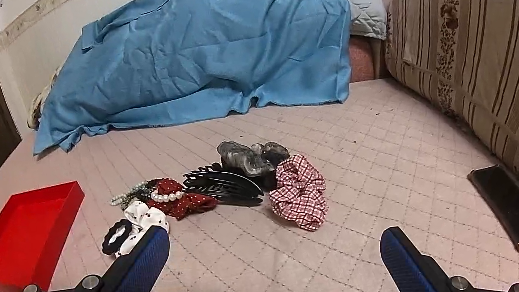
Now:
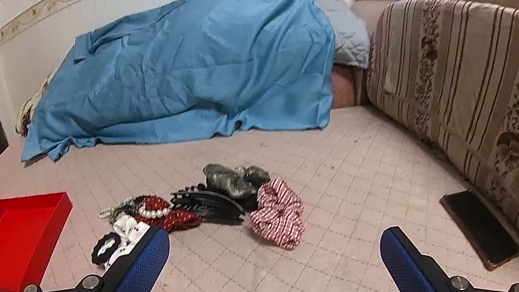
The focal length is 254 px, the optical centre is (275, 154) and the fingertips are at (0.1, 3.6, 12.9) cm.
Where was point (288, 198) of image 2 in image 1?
[309, 176]
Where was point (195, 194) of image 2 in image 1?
[210, 174]
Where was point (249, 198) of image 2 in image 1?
[267, 176]
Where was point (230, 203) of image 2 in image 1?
[247, 182]
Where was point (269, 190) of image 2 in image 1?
[288, 167]
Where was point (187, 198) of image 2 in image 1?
[201, 178]
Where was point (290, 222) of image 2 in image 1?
[311, 201]
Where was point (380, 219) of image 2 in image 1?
[407, 196]
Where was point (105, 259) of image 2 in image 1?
[116, 249]
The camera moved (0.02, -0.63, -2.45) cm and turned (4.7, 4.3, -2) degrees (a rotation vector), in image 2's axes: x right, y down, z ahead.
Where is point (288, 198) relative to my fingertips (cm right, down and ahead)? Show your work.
In image 1: (309, 176)
Lens distortion: small
With the camera's turn undone = (309, 176) rotated by (-4.7, -4.3, 2) degrees = (289, 198)
Disparity in x = 289 - 288 = 1 px, too small to triangulate
Depth by eye ≈ 33.3 cm
Right of the camera = (x - centre x) × depth / focal length = (288 - 275) × 33.3 / 254 = 1.7 cm
Down from the camera = (y - centre y) × depth / focal length = (198 - 154) × 33.3 / 254 = 5.8 cm
Offset = (right, down, depth) - fingertips = (1.7, 5.8, 33.3) - (0.1, 3.6, 12.9) = (1.6, 2.2, 20.4) cm
Between the fingers? no
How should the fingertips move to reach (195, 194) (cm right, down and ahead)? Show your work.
In image 1: (210, 174)
Lens distortion: small
With the camera's turn undone = (210, 174) rotated by (-4.7, -4.3, 2) degrees = (187, 193)
Disparity in x = 187 - 195 = -8 px, too small to triangulate
Depth by eye ≈ 33.7 cm
Right of the camera ≈ -11.1 cm
Down from the camera ≈ 5.6 cm
Offset = (right, down, depth) - fingertips = (-11.1, 5.6, 33.7) - (0.1, 3.6, 12.9) = (-11.2, 2.0, 20.8) cm
Between the fingers? no
